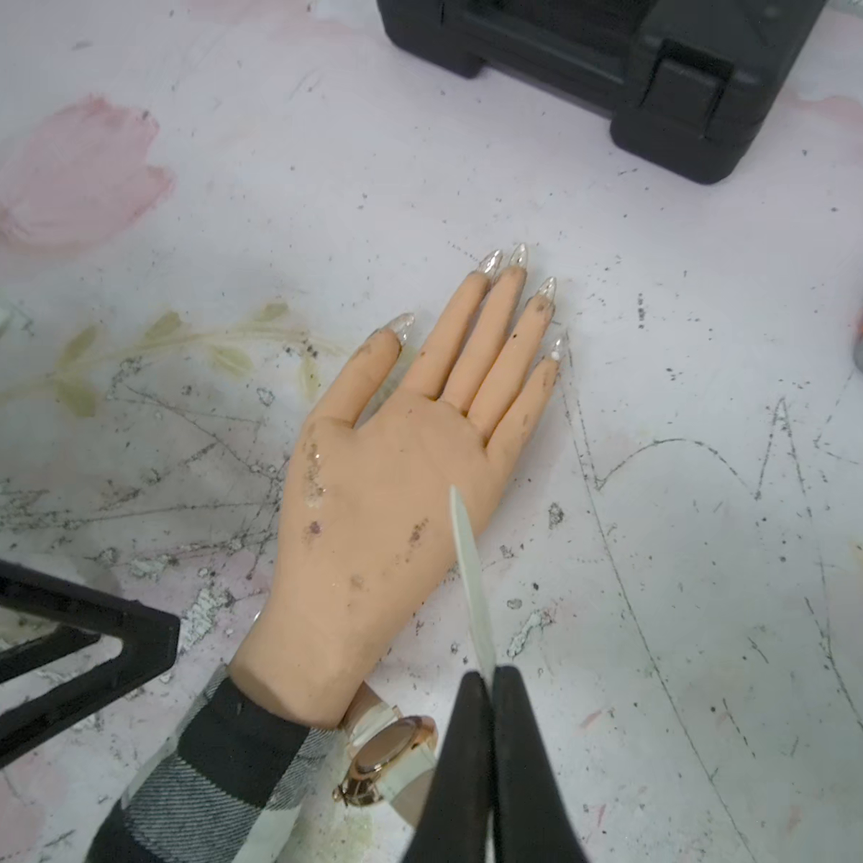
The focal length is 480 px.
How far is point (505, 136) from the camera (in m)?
0.291
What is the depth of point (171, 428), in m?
0.240
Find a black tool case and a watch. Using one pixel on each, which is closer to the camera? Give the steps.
Black tool case: pixel (685, 67), depth ≈ 22.6 cm
Watch: pixel (392, 741), depth ≈ 17.3 cm
Comparison: 17.3 < 22.6
Closer to the camera: watch
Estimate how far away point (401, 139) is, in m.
0.293
